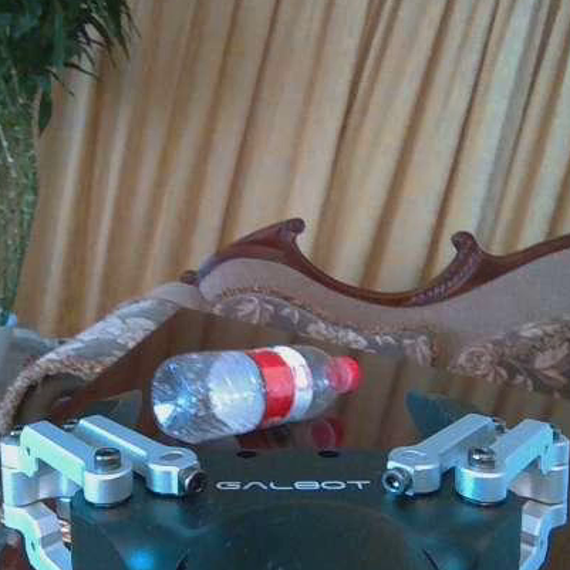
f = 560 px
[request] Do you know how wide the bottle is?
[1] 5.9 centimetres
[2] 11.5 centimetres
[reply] [1]
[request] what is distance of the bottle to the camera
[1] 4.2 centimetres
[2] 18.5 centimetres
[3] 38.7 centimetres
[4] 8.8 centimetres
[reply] [3]
